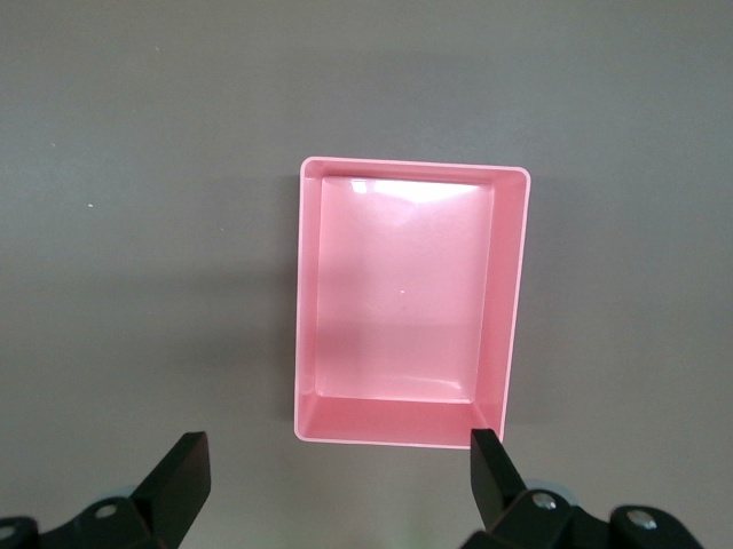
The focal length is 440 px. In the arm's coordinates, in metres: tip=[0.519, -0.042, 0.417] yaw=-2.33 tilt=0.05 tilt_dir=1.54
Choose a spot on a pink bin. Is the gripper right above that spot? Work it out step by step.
Pink bin: pixel (305, 332)
Spot straight below the gripper: (368, 275)
Offset right in the image ~ -0.074 m
Offset up in the image ~ -0.059 m
Image right, in the arm's axes = (cos(yaw), sin(yaw)) = (cos(-2.33), sin(-2.33)) = (-0.688, -0.725)
Image up, in the arm's axes = (-sin(yaw), cos(yaw)) = (0.725, -0.688)
Move = offset right * image right + offset up * image up = -0.074 * (-0.688, -0.725) + (-0.059) * (0.725, -0.688) = (0.008, 0.094) m
Goal = tip + move = (0.519, -0.042) + (0.008, 0.094) = (0.527, 0.052) m
Distance to move = sqrt(0.008**2 + 0.094**2) = 0.094 m
Lined up (within 0.02 m)? 0.094 >= 0.02, so no
